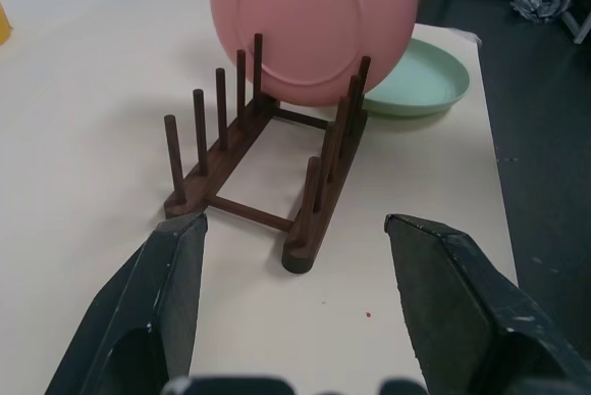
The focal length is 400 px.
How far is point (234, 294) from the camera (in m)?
0.255
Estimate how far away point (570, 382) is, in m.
0.062
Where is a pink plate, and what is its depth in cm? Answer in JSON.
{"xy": [327, 6], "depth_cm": 29.3}
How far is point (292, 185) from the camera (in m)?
0.333
